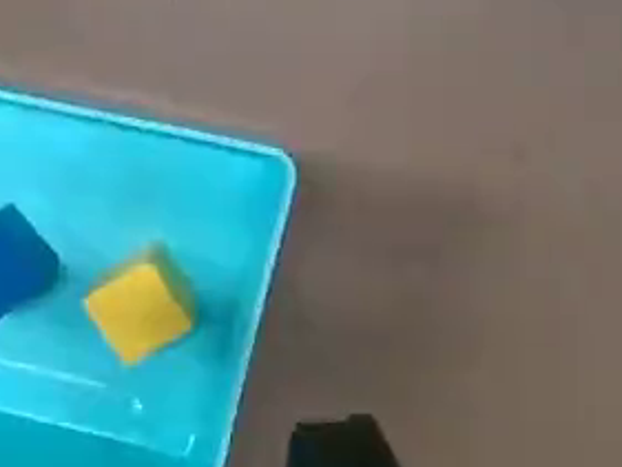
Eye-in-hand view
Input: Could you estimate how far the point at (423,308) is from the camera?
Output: 55.9 cm, roughly.
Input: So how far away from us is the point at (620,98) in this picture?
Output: The point at (620,98) sits about 53.3 cm away.
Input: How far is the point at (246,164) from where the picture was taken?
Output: 52.7 cm.
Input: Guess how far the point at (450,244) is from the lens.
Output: Its depth is about 55.0 cm.
